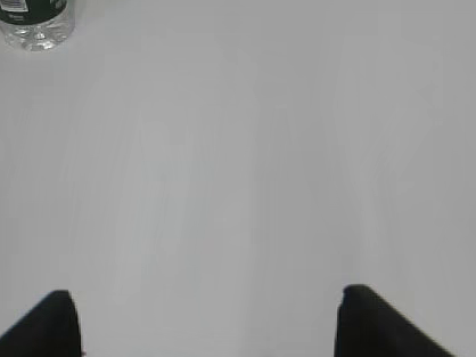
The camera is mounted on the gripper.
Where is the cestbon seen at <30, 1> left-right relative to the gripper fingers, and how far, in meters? Probably 0.115 meters to the left.
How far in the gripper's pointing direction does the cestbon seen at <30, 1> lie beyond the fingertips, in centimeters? 30.6 centimeters.
